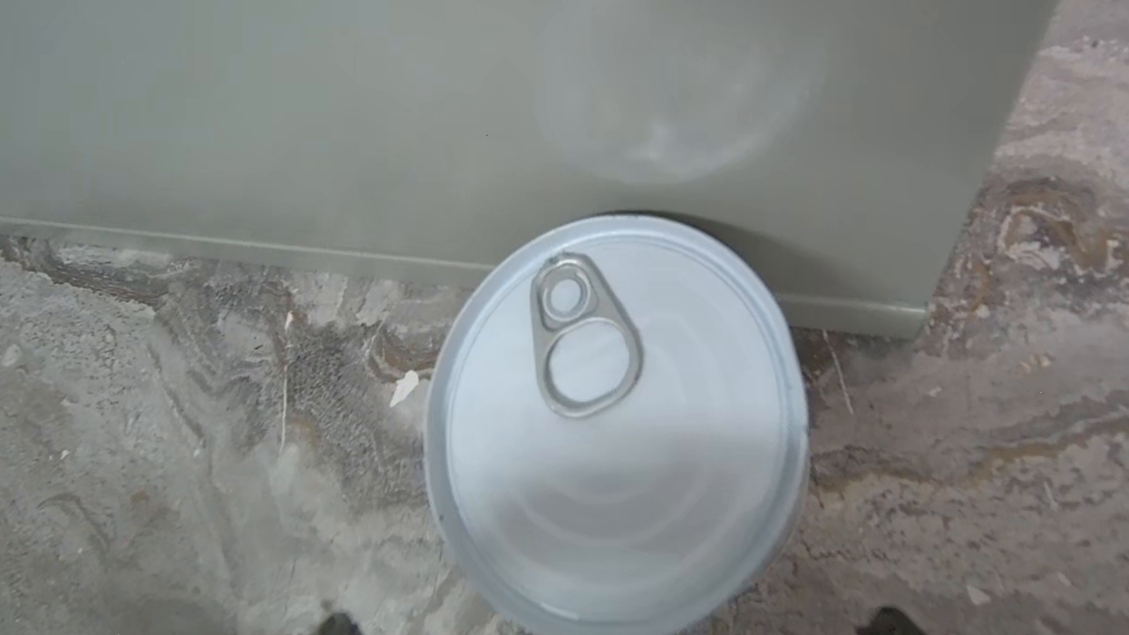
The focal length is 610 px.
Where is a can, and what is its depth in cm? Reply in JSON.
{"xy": [616, 405], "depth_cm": 11.7}
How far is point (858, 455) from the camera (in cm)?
15.5
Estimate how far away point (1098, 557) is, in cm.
13.3
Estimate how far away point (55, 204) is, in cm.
23.8
